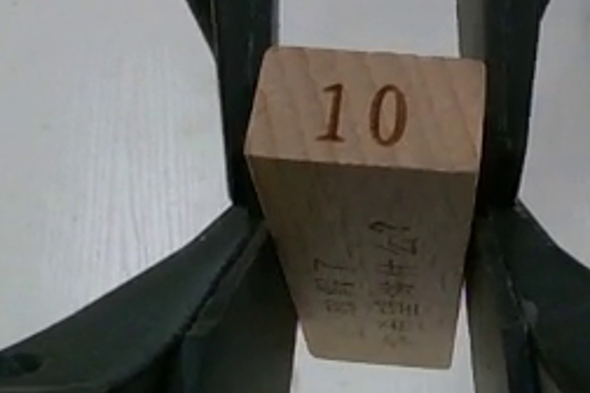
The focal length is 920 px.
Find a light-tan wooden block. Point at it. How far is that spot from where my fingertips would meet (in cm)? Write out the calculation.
Where the fingertips would meet: at (378, 192), depth: about 14.9 cm
Light-tan wooden block: at (364, 139), depth: about 10.3 cm
Forward = object depth - fingertip depth = 10.3 - 14.9 = -4.6 cm
Right of the fingertips: about 0.0 cm
Down from the fingertips: about -1.1 cm
Distance = sqrt(forward^2 + right^2 + down^2) = sqrt((-4.6)^2 + 0.0^2 + (-1.1)^2) = 4.7 cm
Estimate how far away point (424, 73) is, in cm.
10.6
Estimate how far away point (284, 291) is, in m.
0.12
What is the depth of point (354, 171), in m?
0.10
